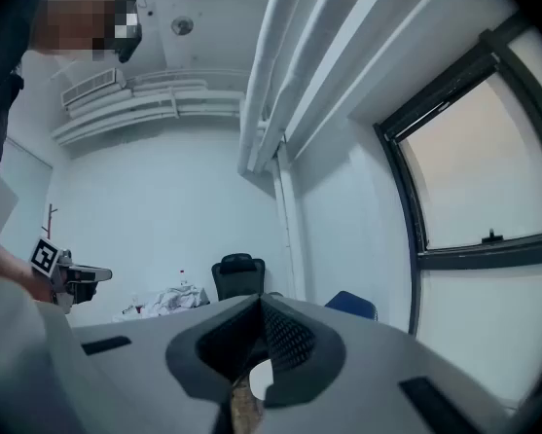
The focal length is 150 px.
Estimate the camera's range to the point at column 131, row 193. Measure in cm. Around 123.7cm
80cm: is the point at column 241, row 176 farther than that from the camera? Yes
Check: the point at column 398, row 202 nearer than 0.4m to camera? No
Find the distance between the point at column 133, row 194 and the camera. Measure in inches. Around 48.9in
